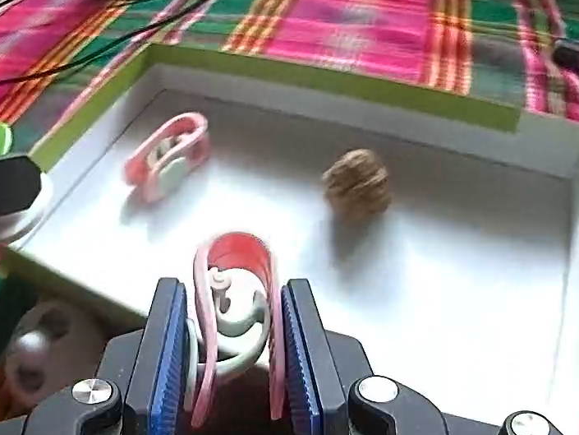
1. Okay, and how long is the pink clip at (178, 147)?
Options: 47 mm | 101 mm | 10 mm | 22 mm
47 mm
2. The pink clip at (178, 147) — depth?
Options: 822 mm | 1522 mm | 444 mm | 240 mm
240 mm
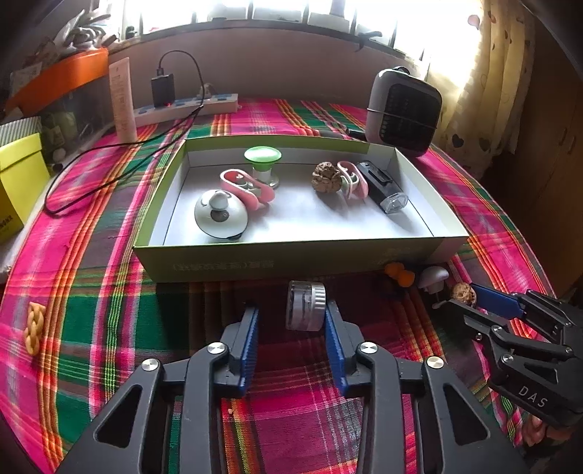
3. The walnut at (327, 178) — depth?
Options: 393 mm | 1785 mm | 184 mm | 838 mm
184 mm
